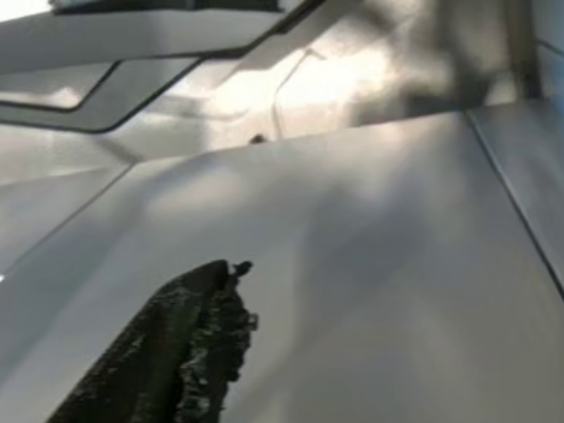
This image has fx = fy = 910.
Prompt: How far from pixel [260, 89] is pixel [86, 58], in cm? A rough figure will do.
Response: 23 cm

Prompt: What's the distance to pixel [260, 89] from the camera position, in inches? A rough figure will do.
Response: 39 in

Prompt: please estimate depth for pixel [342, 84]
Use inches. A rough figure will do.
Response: 38 in

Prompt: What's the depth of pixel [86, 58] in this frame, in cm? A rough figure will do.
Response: 78 cm

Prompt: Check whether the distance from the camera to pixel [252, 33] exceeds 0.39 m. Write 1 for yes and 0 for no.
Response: 1

